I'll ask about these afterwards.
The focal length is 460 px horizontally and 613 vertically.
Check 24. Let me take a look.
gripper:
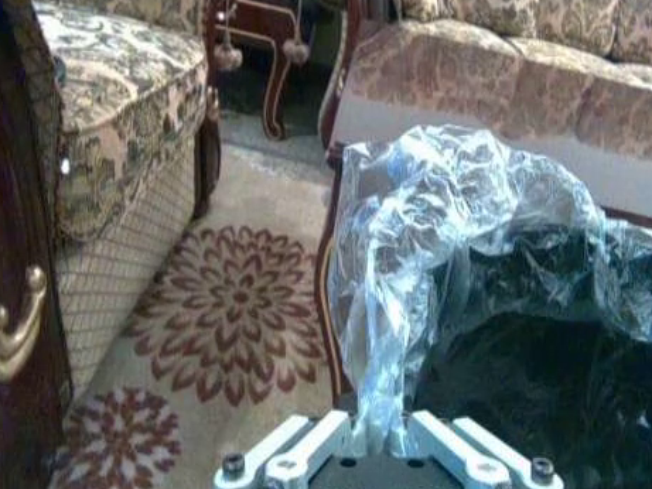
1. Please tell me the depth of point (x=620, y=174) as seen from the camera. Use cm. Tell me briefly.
71.7 centimeters or so.
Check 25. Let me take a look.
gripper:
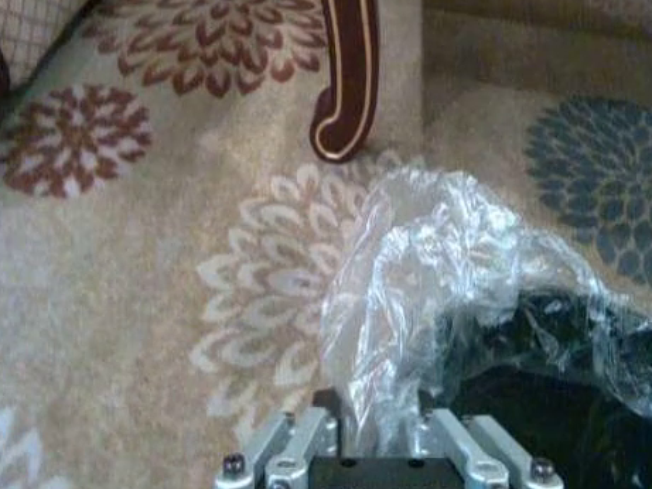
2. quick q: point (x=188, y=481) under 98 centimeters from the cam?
yes
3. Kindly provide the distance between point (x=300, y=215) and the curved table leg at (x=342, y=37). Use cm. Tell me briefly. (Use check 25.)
18.9 centimeters or so.
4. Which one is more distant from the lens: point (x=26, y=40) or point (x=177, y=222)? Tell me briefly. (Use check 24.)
Looks like point (x=177, y=222).
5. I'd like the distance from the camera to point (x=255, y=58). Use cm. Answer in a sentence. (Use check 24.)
The camera is 185.3 centimeters from point (x=255, y=58).
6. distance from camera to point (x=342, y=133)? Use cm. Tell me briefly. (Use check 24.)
Close to 65.6 centimeters.
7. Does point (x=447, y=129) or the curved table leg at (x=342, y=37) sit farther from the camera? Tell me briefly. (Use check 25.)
Farther: point (x=447, y=129)
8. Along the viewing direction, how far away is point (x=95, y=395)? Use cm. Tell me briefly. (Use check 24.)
Somewhere near 94.3 centimeters.
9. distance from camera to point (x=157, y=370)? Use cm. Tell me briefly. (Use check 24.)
Roughly 100.8 centimeters from the viewpoint.
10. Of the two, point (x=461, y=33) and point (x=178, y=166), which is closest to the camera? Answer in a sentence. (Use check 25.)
Point (x=178, y=166) is the nearer one.
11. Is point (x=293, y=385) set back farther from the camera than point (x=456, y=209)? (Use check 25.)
yes
